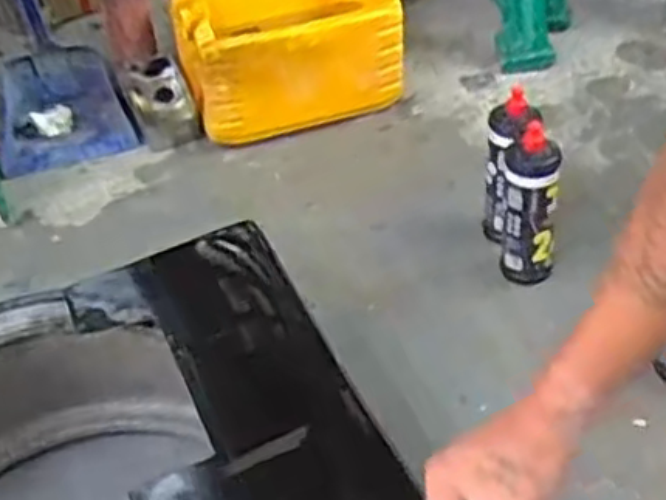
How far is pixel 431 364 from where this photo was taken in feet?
4.24

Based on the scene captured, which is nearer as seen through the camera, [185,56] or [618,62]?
[185,56]

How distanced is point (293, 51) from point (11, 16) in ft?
4.10

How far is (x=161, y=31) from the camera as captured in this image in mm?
2088

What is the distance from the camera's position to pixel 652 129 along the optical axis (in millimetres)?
1730

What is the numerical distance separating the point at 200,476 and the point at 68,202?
992 millimetres

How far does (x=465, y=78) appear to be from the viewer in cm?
188.5

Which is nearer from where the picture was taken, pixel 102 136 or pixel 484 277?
pixel 484 277

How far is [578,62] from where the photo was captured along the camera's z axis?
1958 millimetres

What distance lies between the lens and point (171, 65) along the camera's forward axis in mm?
1956

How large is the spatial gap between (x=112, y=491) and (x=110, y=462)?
0.04 m

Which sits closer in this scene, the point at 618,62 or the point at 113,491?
the point at 113,491

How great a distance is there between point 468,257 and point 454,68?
0.57 meters

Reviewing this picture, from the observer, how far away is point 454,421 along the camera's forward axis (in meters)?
1.25

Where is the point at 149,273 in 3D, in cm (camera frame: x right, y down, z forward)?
(-22.1, 2.8, 112.5)

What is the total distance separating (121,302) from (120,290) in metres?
0.02

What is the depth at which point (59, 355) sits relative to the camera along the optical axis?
120.5 centimetres

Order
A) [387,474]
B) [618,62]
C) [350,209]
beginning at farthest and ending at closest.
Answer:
[618,62]
[350,209]
[387,474]

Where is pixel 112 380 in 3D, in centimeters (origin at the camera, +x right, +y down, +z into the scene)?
(-29.7, 17.6, 126.1)

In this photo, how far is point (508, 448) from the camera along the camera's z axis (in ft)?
1.72

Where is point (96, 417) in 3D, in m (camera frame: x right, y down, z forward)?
(-0.320, 0.228, 1.271)

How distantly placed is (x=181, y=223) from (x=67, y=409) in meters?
0.49

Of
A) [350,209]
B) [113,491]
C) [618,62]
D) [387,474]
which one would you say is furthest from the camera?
[618,62]
